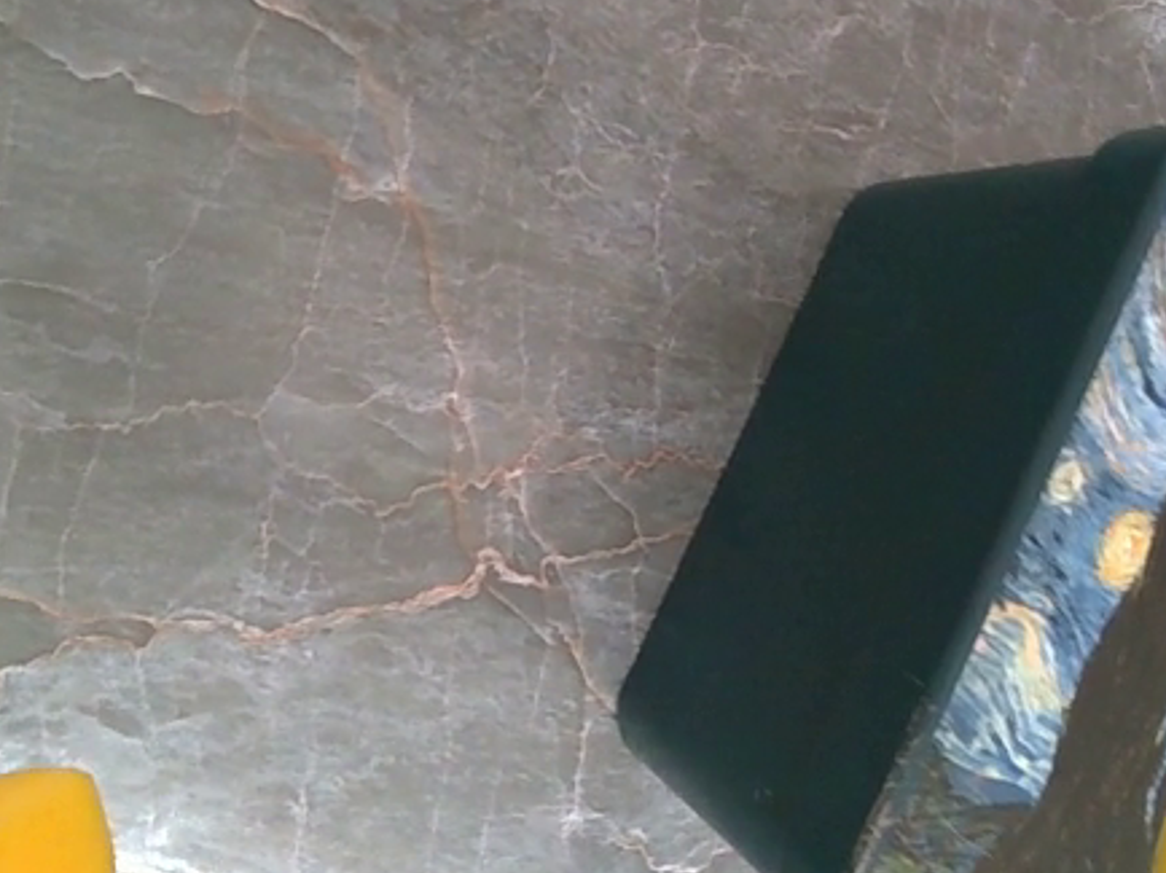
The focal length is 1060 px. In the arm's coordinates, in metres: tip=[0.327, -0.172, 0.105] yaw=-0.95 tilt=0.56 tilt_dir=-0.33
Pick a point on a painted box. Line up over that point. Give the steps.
Painted box: pixel (1100, 509)
Going straight down, the gripper lands at: (380, 574)
Gap right in the picture: about 0.080 m
Gap up in the picture: about 0.017 m
Picture right, in the arm's axes = (cos(yaw), sin(yaw)) = (cos(-0.95), sin(-0.95)) = (0.582, -0.813)
Picture up, in the arm's axes = (-sin(yaw), cos(yaw)) = (0.813, 0.582)
Move = gap right * picture right + gap up * picture up = 0.080 * (0.582, -0.813) + 0.017 * (0.813, 0.582) = (0.060, -0.055) m
Goal = tip + move = (0.327, -0.172) + (0.060, -0.055) = (0.387, -0.227) m
Length of the move = sqrt(0.060^2 + (-0.055)^2) = 0.081 m
Lined up before the move (within 0.02 m)? 0.081 >= 0.02, so no
